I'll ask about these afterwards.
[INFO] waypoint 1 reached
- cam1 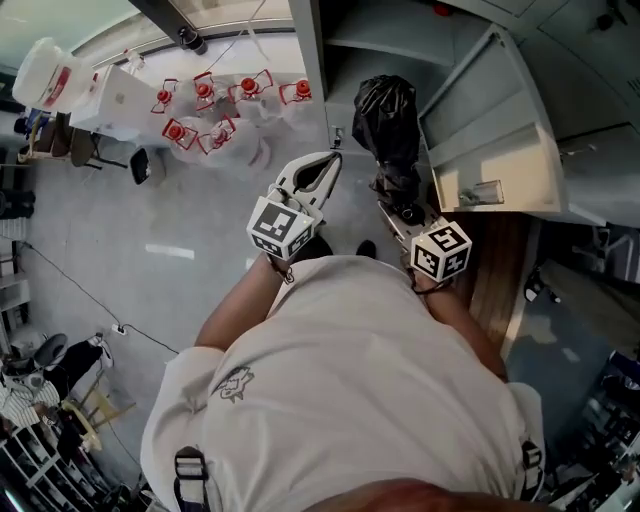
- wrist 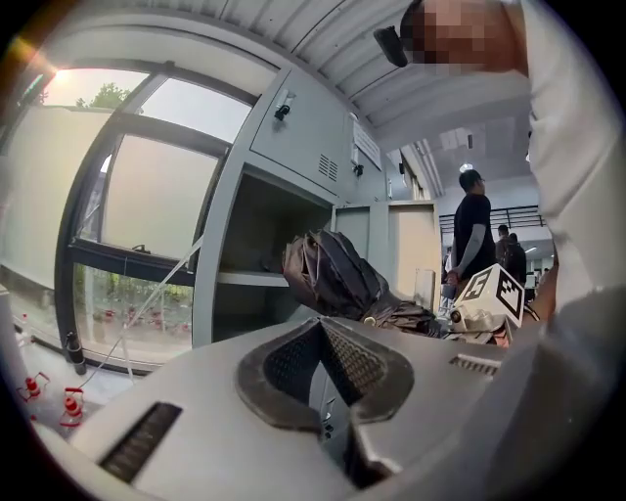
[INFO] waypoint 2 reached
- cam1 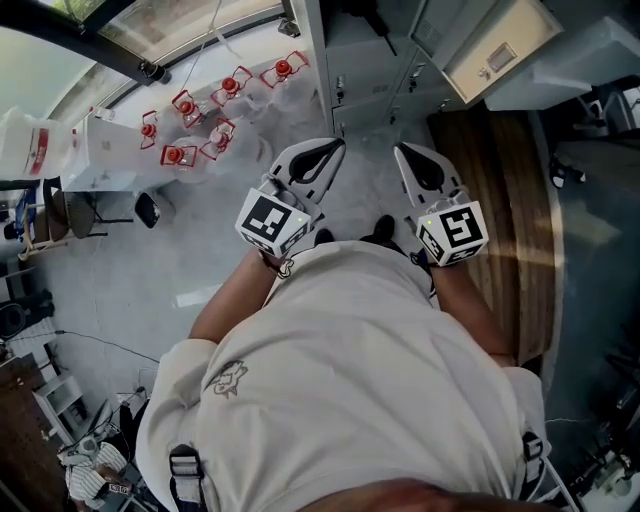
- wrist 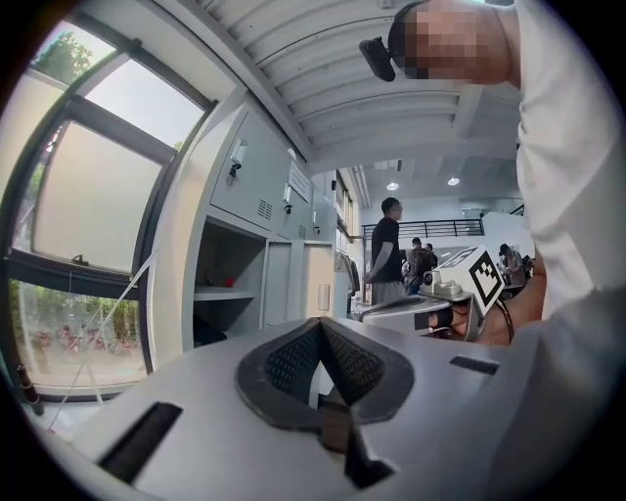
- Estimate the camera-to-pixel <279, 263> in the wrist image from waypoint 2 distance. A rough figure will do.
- ~56 cm.
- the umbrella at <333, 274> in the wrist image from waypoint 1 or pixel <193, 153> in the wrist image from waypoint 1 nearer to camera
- The umbrella at <333, 274> in the wrist image from waypoint 1.
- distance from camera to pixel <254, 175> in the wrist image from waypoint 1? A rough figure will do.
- ~29 cm.
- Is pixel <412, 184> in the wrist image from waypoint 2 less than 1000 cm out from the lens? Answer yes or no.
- Yes.
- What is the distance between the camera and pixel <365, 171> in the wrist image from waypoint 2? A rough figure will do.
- ~495 cm.
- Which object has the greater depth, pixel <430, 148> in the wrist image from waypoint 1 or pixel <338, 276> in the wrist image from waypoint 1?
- Pixel <430, 148> in the wrist image from waypoint 1.
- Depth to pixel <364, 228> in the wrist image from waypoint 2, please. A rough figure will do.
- ~648 cm.
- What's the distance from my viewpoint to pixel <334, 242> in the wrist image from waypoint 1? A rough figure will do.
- ~19 cm.
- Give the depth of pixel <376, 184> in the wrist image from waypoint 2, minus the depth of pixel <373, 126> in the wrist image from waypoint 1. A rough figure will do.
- 404 cm.
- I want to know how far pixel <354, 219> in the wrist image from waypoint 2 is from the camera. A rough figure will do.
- ~643 cm.
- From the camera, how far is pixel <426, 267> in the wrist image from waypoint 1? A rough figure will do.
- ~28 cm.
